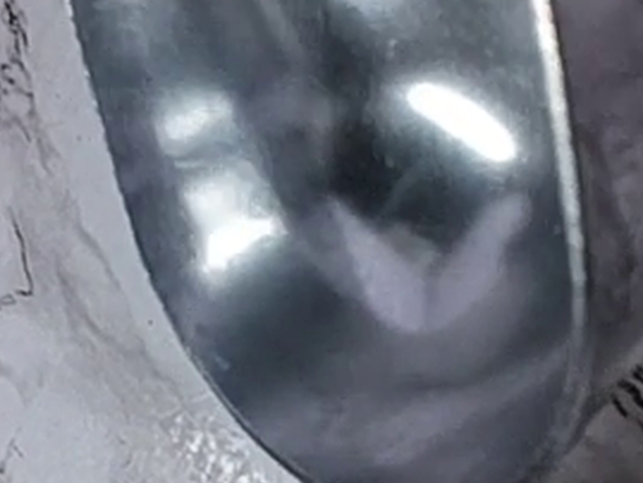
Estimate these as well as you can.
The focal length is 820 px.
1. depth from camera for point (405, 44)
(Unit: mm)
Roughly 86mm from the viewpoint.
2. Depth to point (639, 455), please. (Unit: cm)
It's about 9.5cm away.
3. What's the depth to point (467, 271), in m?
Roughly 0.083m.
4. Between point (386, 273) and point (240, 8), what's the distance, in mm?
Estimated: 34mm.
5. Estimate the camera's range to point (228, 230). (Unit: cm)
Its depth is about 9.5cm.
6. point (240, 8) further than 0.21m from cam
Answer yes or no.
No.
